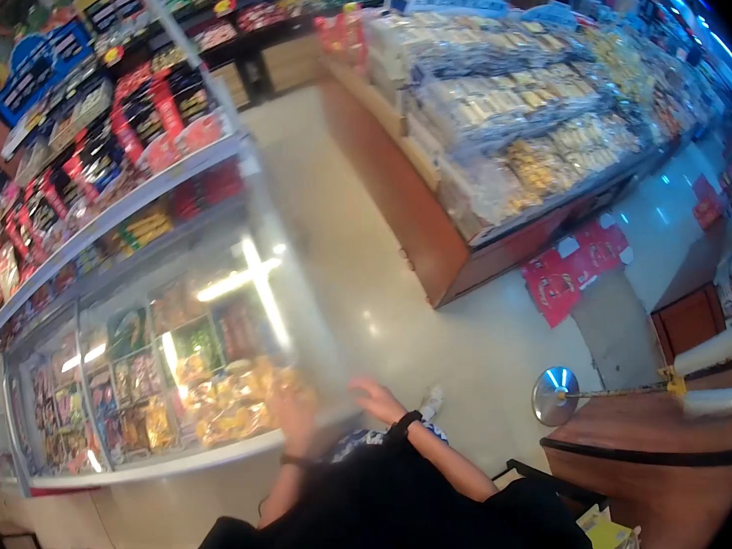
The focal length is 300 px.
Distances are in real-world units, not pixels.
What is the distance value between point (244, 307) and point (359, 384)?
535 millimetres

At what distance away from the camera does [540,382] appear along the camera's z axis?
1495mm

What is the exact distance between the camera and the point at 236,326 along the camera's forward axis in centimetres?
93.5

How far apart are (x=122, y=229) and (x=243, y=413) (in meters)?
0.755

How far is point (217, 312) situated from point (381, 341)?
49.49 inches

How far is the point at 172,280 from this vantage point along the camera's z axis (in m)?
0.987

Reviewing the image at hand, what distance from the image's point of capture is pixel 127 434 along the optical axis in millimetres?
750

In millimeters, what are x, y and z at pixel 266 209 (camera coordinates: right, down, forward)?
(-314, -209, 918)

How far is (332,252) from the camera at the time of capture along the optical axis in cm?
211.7

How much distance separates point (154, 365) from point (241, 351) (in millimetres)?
409

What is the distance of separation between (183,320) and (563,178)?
4.925 feet

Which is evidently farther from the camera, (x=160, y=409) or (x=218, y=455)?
(x=160, y=409)

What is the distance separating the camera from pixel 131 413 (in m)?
0.759

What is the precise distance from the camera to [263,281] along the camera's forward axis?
30.97 inches

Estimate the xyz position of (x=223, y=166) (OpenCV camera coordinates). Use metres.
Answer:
(-0.450, -0.355, 0.857)

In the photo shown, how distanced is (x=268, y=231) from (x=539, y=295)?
1554 millimetres

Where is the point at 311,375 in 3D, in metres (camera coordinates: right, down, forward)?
(-0.135, 0.255, 0.731)

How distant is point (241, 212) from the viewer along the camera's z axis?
0.906 m

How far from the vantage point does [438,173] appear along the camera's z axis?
989 millimetres
